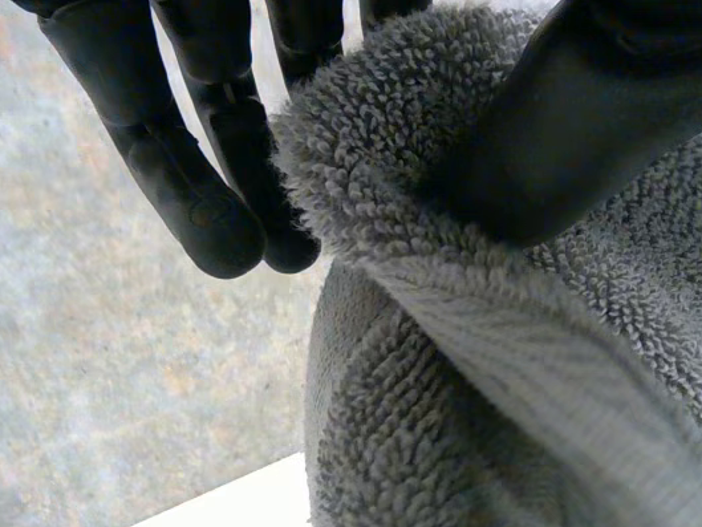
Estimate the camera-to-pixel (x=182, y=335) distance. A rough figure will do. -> Roughly 65 cm.
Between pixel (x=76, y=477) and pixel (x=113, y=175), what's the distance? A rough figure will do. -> Around 36 cm, point to point.
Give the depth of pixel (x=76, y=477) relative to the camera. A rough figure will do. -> Close to 63 cm.
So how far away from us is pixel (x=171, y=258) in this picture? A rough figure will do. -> Around 64 cm.
